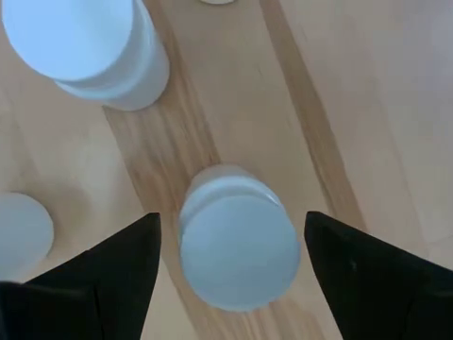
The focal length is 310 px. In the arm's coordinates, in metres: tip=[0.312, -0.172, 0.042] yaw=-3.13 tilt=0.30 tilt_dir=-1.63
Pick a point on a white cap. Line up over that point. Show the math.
White cap: at (239, 248)
Going straight down, the gripper lands at: (237, 226)
Gap right in the image ≈ -0.001 m
Gap up in the image ≈ -0.001 m
Image right, in the arm's axes = (cos(yaw), sin(yaw)) = (cos(-3.13), sin(-3.13)) = (-1.000, -0.012)
Image up, in the arm's axes = (-sin(yaw), cos(yaw)) = (0.012, -1.000)
Move = gap right * image right + gap up * image up = -0.001 * (-1.000, -0.012) + (-0.001) * (0.012, -1.000) = (0.001, 0.001) m
Goal = tip + move = (0.312, -0.172) + (0.001, 0.001) = (0.313, -0.171) m
Length of the move = sqrt(0.001^2 + 0.001^2) = 0.001 m
Lined up already (within 0.02 m)? 0.001 < 0.02, so yes
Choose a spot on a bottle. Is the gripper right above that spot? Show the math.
Bottle: at (86, 42)
Going straight down, the gripper lands at: (237, 226)
Gap right in the image ≈ -0.042 m
Gap up in the image ≈ 0.055 m
Image right, in the arm's axes = (cos(yaw), sin(yaw)) = (cos(-3.13), sin(-3.13)) = (-1.000, -0.012)
Image up, in the arm's axes = (-sin(yaw), cos(yaw)) = (0.012, -1.000)
Move = gap right * image right + gap up * image up = -0.042 * (-1.000, -0.012) + 0.055 * (0.012, -1.000) = (0.043, -0.054) m
Goal = tip + move = (0.312, -0.172) + (0.043, -0.054) = (0.355, -0.226) m
Length of the move = sqrt(0.043^2 + (-0.054)^2) = 0.069 m
Lined up (within 0.02 m)? 0.069 >= 0.02, so no
